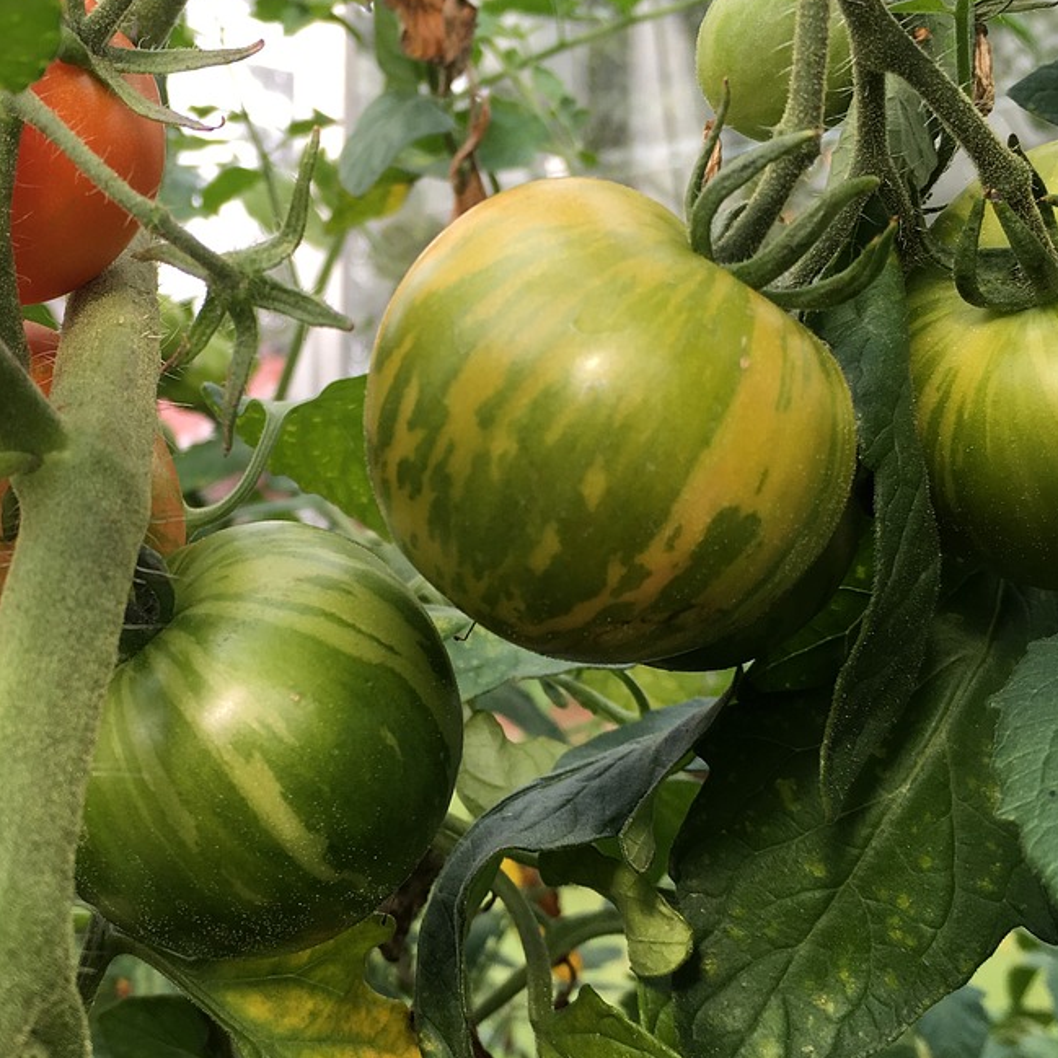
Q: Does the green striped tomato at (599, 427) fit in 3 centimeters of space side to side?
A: no
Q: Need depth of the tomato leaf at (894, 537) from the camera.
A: 34.5 centimeters
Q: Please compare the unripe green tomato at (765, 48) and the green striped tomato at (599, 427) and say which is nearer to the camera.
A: the green striped tomato
